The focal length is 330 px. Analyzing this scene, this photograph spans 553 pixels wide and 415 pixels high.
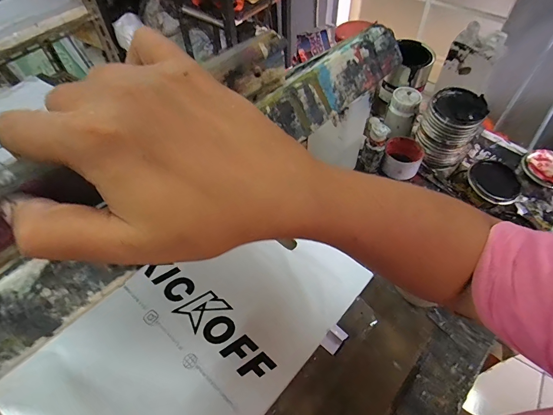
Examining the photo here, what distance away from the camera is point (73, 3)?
1078 millimetres

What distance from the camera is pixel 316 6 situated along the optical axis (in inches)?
79.64

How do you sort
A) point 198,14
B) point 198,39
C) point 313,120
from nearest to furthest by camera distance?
1. point 313,120
2. point 198,14
3. point 198,39

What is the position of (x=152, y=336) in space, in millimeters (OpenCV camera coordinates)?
(-187, 198, 527)

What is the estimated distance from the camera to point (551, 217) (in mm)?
630

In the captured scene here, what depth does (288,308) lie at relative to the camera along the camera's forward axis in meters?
0.535

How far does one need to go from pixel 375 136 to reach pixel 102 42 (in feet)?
3.514

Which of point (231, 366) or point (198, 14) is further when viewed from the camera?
point (198, 14)

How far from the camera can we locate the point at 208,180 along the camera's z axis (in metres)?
0.153

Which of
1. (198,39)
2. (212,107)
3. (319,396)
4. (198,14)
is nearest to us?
(212,107)

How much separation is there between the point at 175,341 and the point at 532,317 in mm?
469

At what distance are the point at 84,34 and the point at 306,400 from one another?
4.586ft

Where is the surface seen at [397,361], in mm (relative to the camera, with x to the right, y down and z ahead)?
(186, 235, 491)

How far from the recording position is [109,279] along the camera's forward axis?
169mm

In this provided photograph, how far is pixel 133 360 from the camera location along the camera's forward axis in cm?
50.3

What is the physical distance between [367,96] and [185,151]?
452 mm

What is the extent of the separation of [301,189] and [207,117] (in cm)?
5.8

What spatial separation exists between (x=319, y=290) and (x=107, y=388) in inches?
12.70

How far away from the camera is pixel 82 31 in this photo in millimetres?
1244

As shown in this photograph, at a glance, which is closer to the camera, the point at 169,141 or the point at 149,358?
the point at 169,141

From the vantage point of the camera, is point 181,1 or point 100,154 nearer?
point 100,154

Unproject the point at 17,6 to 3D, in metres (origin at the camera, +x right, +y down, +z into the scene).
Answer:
(-0.803, -0.628, 1.111)

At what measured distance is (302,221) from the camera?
172 mm
